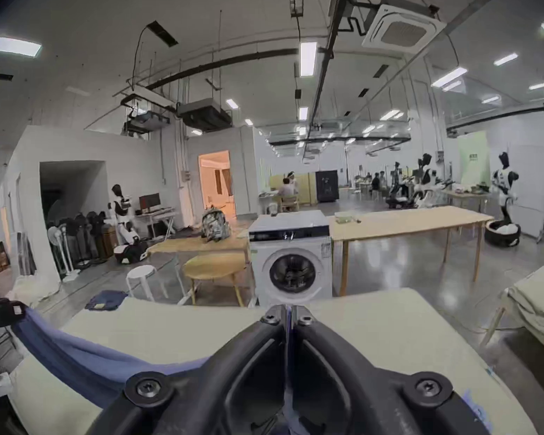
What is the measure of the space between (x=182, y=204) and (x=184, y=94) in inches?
144.17

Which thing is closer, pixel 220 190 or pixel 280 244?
pixel 280 244

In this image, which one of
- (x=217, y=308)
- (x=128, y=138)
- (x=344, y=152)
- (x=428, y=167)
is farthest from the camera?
(x=344, y=152)

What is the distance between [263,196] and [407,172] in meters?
5.05

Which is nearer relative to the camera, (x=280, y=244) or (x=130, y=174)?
(x=280, y=244)

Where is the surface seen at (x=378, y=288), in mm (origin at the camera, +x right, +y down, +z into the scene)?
(1161, 778, 1880)

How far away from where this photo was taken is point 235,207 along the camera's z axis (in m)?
6.50

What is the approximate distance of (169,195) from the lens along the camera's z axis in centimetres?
586.4

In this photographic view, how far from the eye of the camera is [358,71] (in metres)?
5.76

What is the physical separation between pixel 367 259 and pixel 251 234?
203.7 centimetres

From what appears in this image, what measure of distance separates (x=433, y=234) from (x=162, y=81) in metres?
6.39

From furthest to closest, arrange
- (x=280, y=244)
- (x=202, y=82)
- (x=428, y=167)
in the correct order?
(x=202, y=82), (x=428, y=167), (x=280, y=244)

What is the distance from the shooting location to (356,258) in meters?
2.79

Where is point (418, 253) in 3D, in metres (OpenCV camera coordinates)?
(2.192, 0.546, 2.411)

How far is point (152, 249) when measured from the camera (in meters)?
1.60

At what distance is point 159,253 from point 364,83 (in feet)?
31.15

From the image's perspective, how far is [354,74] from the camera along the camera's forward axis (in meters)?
6.02

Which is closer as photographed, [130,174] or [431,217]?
[431,217]

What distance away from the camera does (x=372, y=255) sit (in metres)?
2.76

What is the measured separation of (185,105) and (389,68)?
23.310 feet

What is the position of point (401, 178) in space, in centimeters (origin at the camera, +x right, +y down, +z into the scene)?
(418.5, -128.8, 547.4)

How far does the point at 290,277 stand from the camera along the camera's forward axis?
1488 mm

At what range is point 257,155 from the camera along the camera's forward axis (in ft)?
21.23
